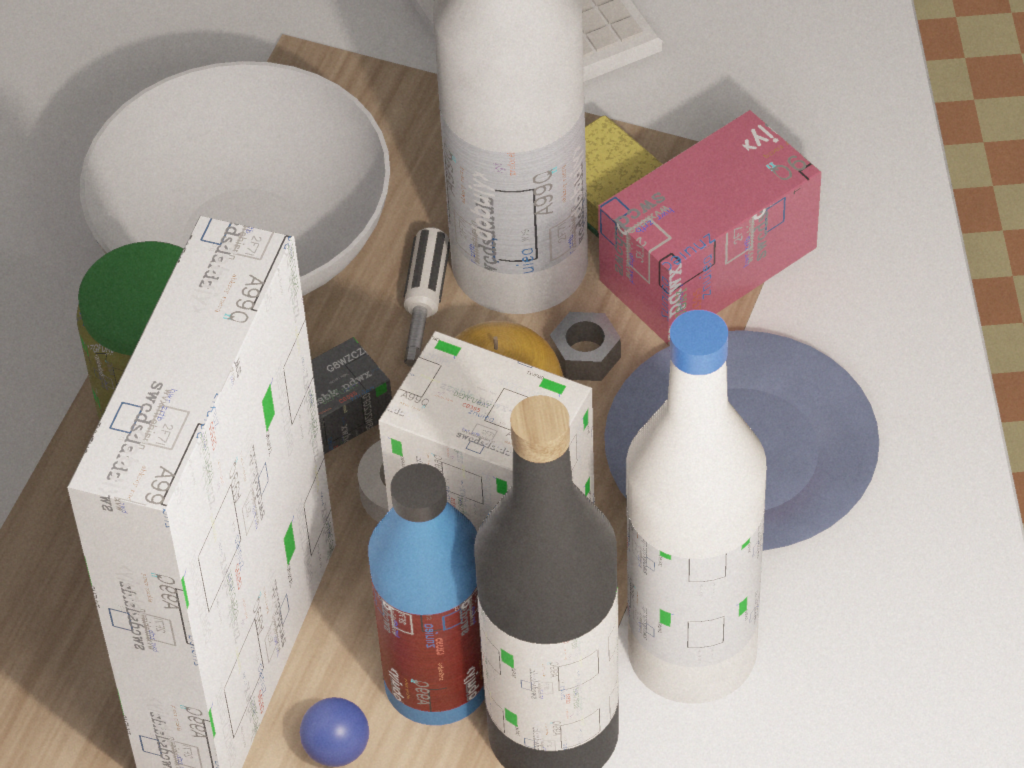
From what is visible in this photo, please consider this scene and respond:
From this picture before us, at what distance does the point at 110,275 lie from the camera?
1.927m

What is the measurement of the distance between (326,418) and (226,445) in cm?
28.2

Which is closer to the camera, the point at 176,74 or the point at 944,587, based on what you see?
the point at 944,587

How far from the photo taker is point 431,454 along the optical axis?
178.1 cm

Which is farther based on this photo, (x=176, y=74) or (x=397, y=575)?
(x=176, y=74)

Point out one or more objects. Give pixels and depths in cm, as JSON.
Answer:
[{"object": "screwdriver", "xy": [424, 285], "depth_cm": 203.8}, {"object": "bowl", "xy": [240, 163], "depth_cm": 212.3}]

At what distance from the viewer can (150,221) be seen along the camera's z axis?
6.865 feet

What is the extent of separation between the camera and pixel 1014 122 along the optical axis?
2.992 m

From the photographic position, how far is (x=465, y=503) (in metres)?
1.804

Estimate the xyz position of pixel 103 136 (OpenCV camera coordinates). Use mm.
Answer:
(-263, -159, 2072)

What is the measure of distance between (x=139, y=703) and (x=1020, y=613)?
523 mm

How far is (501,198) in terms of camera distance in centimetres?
196.1

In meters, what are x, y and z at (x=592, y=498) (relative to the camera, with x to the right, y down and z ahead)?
(0.047, 0.066, 1.870)

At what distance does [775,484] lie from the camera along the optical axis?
1.958 meters

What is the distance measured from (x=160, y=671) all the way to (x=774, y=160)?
54.0 centimetres

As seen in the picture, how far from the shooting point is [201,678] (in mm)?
1734

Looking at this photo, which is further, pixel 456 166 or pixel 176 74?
pixel 176 74

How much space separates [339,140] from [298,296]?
0.369 meters
